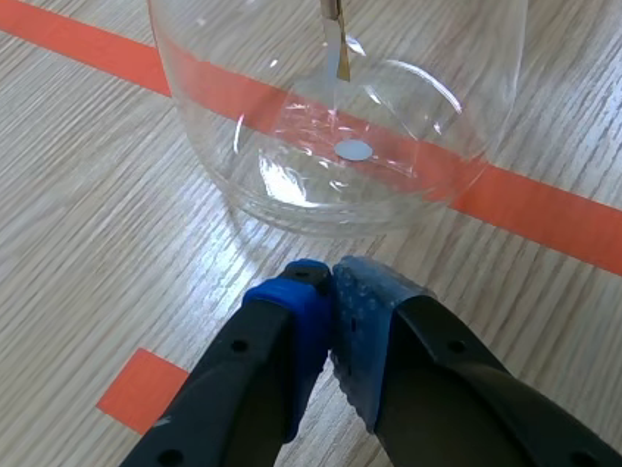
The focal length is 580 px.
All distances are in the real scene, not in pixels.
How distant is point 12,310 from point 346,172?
0.371 ft

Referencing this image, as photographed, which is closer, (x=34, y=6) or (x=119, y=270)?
(x=119, y=270)

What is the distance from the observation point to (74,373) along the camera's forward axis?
15.9cm

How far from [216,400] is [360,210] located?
10.8cm

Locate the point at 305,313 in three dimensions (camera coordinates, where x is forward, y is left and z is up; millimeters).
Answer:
(107, 1, -15)

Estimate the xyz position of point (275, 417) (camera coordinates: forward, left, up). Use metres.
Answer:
(0.096, 0.006, -0.031)

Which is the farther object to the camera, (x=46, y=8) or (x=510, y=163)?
(x=46, y=8)

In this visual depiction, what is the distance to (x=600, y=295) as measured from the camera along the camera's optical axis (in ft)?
0.49

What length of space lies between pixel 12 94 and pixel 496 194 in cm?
19.6

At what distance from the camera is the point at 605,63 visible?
19.4 centimetres

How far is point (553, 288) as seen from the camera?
0.15 m

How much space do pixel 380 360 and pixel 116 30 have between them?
8.26 inches

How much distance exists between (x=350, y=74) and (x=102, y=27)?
0.12 metres

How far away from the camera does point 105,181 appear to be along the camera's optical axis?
200 mm

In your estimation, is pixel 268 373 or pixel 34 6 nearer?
pixel 268 373

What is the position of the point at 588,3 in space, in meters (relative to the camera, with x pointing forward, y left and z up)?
(0.212, -0.098, 0.082)

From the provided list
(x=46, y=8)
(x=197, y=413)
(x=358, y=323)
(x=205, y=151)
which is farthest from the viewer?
(x=46, y=8)

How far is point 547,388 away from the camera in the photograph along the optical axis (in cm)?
13.8

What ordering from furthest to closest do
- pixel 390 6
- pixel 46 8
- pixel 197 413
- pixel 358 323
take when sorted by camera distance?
pixel 46 8 → pixel 390 6 → pixel 358 323 → pixel 197 413

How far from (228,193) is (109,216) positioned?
0.04 metres

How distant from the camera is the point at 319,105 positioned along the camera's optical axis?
0.668 ft

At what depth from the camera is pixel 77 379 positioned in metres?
0.16

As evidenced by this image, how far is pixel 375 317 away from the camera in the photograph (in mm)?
103
